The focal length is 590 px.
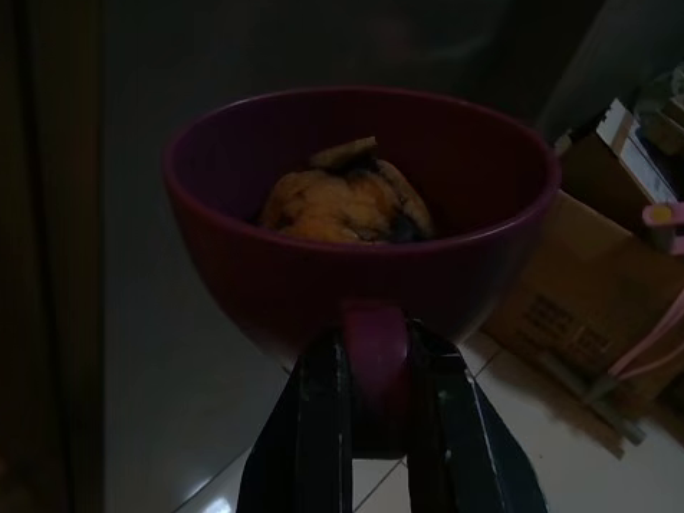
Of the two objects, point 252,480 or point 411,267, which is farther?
point 411,267

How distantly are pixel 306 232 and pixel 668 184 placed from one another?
3.387 ft

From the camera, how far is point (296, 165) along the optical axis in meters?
0.170

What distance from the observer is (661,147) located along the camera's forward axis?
1.014m

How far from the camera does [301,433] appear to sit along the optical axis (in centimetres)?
7.6

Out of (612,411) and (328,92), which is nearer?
(328,92)

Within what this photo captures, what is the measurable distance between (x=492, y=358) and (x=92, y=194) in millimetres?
964

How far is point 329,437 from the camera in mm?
75

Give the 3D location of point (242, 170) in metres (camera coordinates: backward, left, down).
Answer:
(-0.159, 0.027, -0.023)

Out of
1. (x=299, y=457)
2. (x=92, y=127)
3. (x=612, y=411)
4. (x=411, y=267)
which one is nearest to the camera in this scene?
(x=299, y=457)

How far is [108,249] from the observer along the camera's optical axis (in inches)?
12.89

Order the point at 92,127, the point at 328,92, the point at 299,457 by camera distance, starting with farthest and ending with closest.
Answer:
the point at 92,127 > the point at 328,92 > the point at 299,457

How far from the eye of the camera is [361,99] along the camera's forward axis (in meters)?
0.162

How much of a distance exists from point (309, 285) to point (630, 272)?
968 mm

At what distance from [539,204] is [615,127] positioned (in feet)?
3.247

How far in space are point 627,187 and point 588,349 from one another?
0.298 meters

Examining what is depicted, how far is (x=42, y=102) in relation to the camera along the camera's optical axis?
280 mm

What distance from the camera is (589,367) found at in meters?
1.060

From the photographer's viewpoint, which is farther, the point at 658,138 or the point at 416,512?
the point at 658,138

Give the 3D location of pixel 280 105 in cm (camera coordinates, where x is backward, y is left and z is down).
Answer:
(-15.9, 1.6, -4.0)

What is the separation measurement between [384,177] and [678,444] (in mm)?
1198

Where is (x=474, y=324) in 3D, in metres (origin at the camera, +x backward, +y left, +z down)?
(-0.131, -0.030, 0.015)

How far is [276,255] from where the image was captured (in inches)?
4.08
